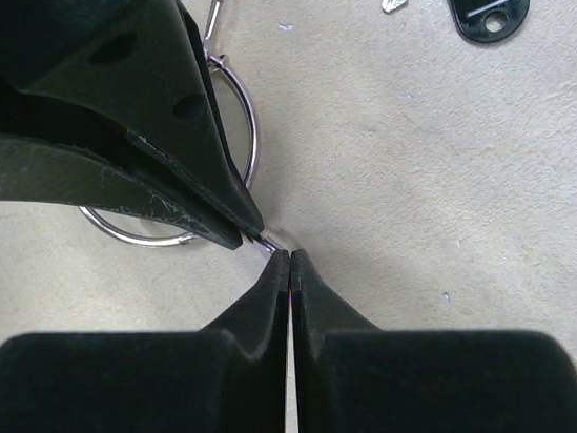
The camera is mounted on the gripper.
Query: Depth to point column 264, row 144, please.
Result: 16.4 cm
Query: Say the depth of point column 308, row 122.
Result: 15.7 cm
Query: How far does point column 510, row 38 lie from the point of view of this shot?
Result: 13.4 cm
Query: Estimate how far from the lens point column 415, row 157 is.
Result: 14.4 cm
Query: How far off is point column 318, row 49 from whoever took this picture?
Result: 15.6 cm
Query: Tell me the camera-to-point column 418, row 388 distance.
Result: 3.1 cm
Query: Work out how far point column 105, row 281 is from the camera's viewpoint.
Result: 19.1 cm
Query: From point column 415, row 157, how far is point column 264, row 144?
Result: 5.8 cm
